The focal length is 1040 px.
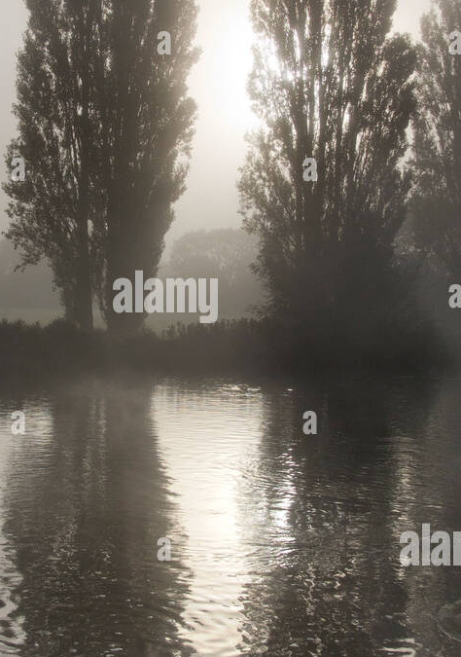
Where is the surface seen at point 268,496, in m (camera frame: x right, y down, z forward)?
(0.37, 1.65, 10.24)

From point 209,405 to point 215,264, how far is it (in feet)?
184

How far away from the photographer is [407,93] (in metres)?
28.9

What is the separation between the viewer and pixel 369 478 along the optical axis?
11462 millimetres

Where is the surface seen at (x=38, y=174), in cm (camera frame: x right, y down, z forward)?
(-508, -406, 2736)

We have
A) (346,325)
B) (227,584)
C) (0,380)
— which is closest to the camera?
(227,584)

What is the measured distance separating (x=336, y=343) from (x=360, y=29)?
28.1ft

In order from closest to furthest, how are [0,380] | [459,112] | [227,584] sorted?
[227,584] < [0,380] < [459,112]

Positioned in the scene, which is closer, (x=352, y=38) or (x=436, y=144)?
(x=352, y=38)

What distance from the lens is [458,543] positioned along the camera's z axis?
8411 mm

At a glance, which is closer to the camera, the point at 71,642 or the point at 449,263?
the point at 71,642

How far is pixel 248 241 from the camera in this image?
76.9 meters

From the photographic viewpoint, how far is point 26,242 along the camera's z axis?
27499mm

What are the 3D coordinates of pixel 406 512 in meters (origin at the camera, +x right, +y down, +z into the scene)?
(1.61, 1.69, 9.67)

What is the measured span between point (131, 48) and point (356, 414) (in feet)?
47.3

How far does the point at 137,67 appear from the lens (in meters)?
28.2

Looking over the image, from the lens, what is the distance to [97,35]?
2816 centimetres

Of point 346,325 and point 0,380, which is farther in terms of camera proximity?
point 346,325

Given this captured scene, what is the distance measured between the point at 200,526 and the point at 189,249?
70.7 meters

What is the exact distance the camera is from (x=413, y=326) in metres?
29.2

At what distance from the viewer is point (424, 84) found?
35143 millimetres

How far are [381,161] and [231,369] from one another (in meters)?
7.11

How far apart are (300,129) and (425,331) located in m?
6.56
